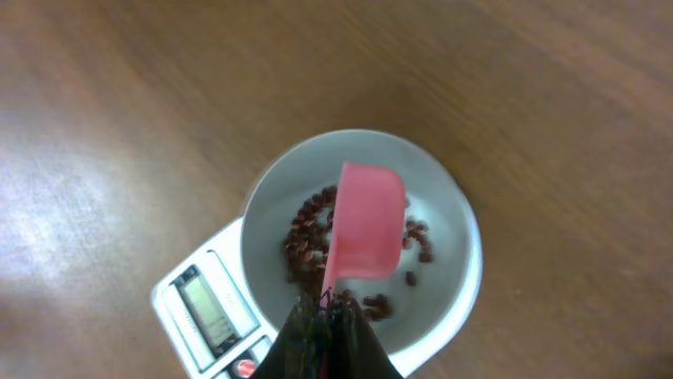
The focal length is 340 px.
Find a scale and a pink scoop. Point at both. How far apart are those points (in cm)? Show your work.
Scale: pixel (218, 327), depth ~ 23.8 cm
Pink scoop: pixel (368, 227), depth ~ 11.1 cm
Difference in the image plane ~ 12.5 cm
Depth difference = 23.8 - 11.1 = 12.7 cm
Straight-line distance = sqrt(difference in the image plane**2 + depth difference**2) = sqrt(12.5**2 + 12.7**2) = 17.8 cm
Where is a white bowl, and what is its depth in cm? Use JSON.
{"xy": [431, 304], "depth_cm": 18.1}
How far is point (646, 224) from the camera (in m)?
0.234
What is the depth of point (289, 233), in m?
0.219
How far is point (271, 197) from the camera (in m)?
0.203
